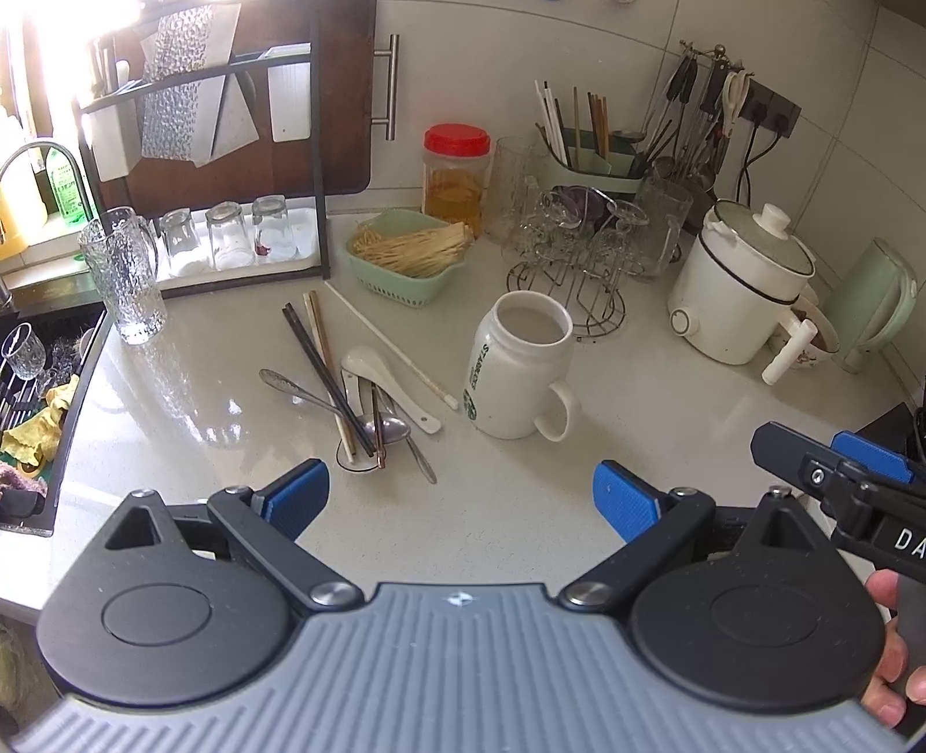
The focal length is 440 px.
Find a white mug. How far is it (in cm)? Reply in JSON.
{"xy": [521, 371], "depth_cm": 35.9}
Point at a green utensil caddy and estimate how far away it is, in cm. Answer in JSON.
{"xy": [596, 168], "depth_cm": 60.2}
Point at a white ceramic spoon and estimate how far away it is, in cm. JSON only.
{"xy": [377, 377], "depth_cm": 44.5}
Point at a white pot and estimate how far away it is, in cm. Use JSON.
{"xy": [741, 290], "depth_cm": 46.4}
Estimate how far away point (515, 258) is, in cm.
64.4
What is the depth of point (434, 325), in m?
0.526
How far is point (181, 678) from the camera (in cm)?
3.4
